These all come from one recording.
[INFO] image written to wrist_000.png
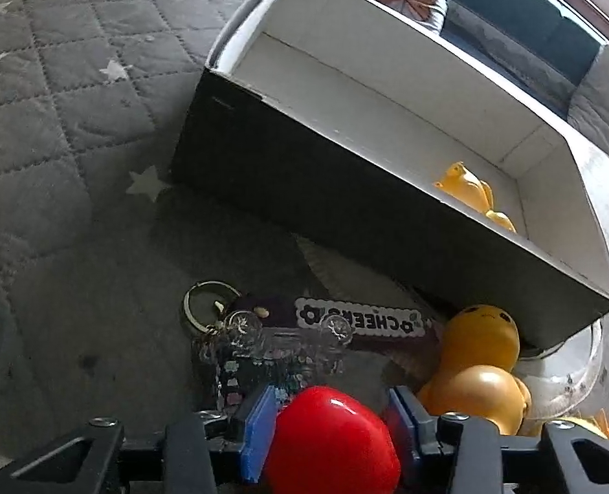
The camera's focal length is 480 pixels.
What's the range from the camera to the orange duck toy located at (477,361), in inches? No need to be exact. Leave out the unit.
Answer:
8
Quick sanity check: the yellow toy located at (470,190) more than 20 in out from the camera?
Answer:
No
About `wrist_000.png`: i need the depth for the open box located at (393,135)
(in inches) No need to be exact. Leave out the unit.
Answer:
14
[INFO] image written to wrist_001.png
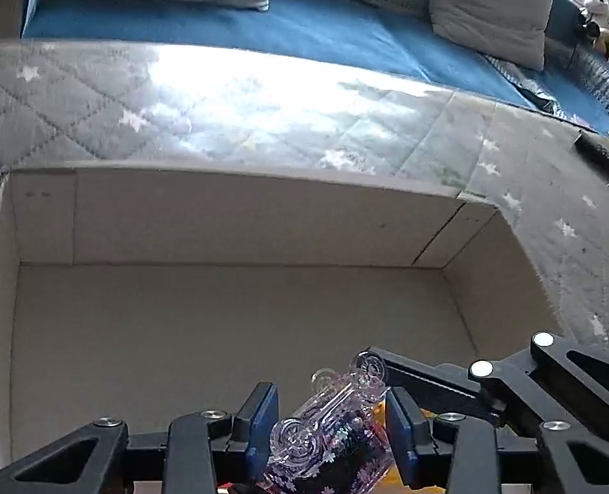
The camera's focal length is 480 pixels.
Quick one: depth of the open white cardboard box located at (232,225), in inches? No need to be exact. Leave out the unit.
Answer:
10
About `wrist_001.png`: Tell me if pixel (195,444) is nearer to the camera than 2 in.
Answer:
No
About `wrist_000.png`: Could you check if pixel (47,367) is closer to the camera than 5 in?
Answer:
No
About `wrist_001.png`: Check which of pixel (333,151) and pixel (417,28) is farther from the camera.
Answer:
pixel (417,28)
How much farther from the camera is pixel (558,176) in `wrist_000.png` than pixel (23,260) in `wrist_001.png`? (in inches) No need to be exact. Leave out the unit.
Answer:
6
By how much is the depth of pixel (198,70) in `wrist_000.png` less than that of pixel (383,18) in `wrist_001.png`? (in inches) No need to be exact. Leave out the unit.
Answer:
50
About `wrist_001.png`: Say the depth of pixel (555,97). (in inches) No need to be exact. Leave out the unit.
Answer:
66
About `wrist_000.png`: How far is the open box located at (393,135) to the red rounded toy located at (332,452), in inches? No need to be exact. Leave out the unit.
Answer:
11
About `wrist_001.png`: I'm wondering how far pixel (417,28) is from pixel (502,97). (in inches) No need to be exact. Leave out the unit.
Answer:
17
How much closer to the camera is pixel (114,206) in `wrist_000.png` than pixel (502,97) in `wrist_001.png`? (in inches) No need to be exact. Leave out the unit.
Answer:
50
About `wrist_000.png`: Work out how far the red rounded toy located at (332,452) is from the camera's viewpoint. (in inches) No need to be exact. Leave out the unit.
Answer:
5
